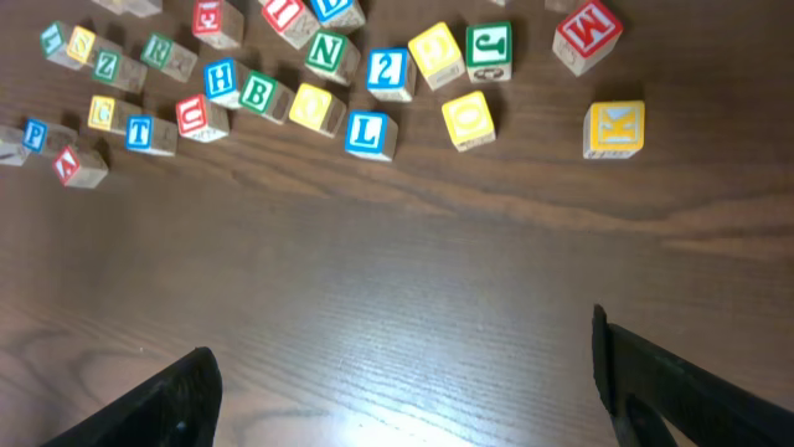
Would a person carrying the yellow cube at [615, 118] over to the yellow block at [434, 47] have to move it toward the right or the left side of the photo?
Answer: left
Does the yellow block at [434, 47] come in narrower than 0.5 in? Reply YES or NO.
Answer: NO
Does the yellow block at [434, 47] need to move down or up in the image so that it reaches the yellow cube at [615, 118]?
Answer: down
